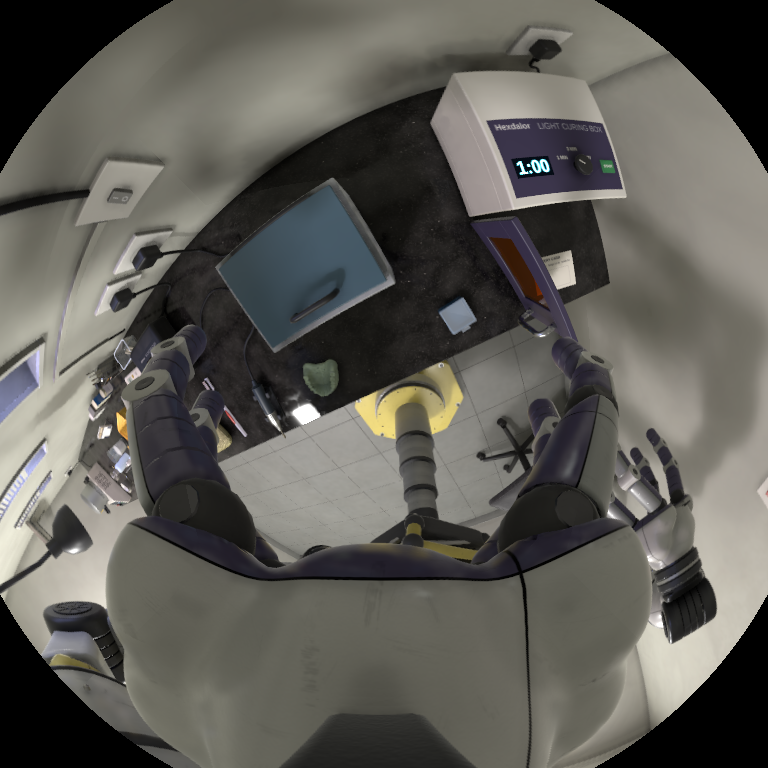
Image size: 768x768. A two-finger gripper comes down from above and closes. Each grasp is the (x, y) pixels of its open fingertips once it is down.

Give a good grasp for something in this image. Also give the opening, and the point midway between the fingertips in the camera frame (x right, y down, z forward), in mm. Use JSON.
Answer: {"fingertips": [[440, 324], [472, 303]], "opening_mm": 71, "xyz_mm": [128, -124, 446]}

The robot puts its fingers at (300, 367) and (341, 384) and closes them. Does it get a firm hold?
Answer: Yes

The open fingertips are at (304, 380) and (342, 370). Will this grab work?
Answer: Yes

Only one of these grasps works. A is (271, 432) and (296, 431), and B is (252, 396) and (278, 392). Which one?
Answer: B

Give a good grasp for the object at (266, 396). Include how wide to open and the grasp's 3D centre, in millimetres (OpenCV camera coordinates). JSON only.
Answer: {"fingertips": [[251, 399], [282, 393]], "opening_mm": 84, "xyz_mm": [-256, 27, 536]}

